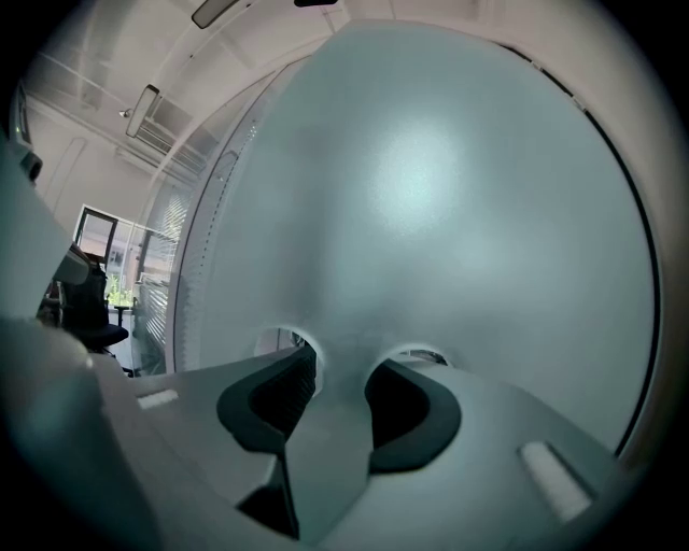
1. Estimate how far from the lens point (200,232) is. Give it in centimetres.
34 centimetres
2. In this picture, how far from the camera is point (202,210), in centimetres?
36 centimetres
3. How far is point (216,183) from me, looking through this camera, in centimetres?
36 centimetres
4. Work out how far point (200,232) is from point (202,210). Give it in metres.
0.08 metres
